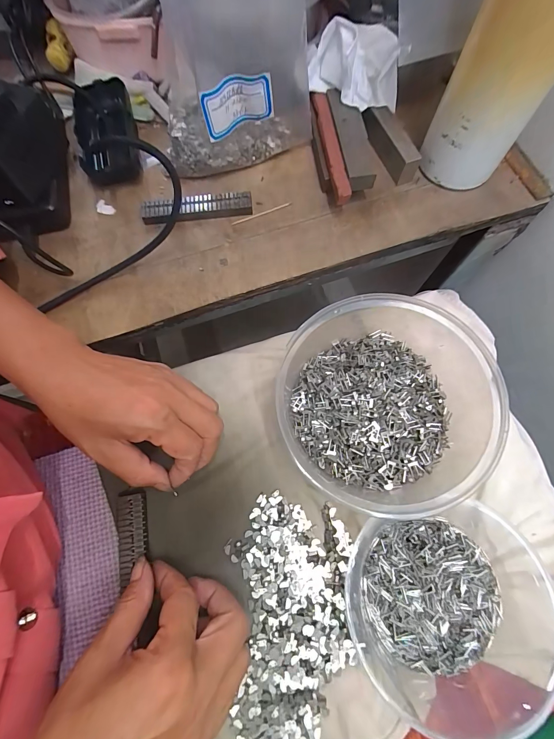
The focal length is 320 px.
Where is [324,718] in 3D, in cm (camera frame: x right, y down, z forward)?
(3.0, 22.0, 20.5)

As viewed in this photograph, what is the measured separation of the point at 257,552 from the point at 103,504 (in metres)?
0.125

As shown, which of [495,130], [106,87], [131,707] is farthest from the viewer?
[106,87]

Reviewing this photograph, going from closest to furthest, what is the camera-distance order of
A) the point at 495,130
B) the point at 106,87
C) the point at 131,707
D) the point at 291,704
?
1. the point at 131,707
2. the point at 291,704
3. the point at 495,130
4. the point at 106,87

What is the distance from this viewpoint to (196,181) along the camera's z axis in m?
0.311

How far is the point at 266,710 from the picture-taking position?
206mm

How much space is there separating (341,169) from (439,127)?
8.6 cm

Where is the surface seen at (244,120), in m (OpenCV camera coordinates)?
(-0.028, -0.212, 0.277)

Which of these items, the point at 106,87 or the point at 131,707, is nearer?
the point at 131,707

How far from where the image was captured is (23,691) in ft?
0.628

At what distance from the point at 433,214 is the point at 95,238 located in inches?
12.13

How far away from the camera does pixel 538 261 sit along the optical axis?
0.345 meters

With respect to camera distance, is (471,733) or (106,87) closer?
(471,733)

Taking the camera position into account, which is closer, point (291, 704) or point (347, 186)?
point (291, 704)

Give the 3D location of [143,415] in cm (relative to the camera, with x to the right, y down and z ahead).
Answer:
(-7.9, 2.7, 19.1)

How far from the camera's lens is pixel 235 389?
10.86 inches

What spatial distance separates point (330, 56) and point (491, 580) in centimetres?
44.0

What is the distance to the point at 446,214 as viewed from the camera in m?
0.296

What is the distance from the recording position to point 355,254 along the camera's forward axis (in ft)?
0.925

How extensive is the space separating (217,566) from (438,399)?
20.3 centimetres

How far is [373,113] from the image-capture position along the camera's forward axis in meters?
0.301

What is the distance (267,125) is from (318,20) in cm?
8.2

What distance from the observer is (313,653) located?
214mm
